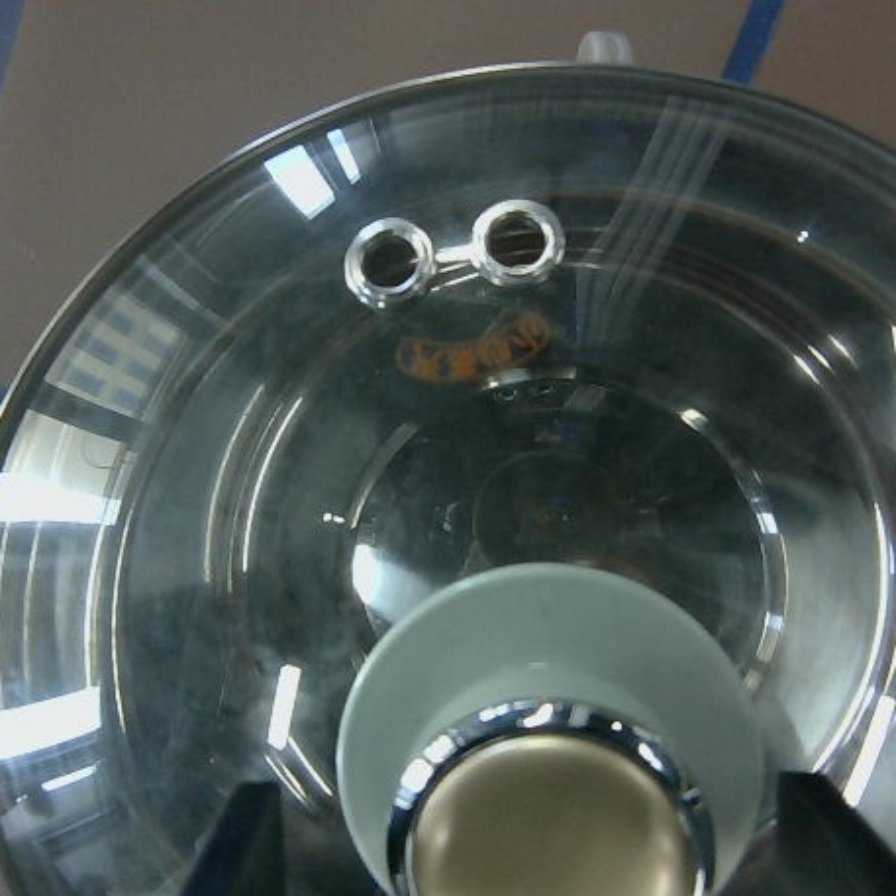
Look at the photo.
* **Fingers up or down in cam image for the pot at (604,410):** Up
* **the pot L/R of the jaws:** Right
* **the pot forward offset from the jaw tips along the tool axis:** 11 cm
